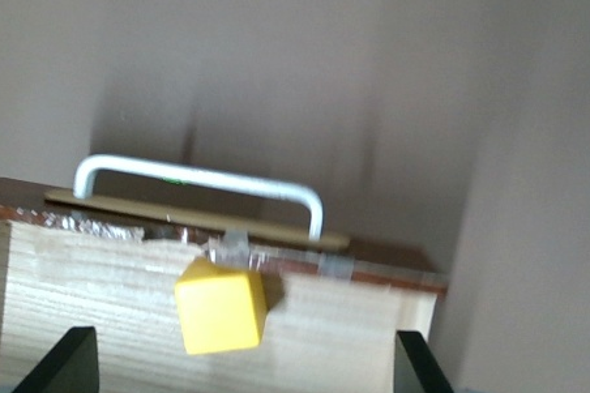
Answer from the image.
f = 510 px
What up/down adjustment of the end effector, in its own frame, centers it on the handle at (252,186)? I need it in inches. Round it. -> 1 inch up
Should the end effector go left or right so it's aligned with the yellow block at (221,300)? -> left
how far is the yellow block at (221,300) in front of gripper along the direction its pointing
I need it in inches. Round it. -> about 6 inches
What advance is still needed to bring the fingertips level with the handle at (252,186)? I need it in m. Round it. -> about 0.17 meters
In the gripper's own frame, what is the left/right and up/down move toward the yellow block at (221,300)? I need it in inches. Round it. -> 1 inch left; 2 inches down
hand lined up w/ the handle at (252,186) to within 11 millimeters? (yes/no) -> no
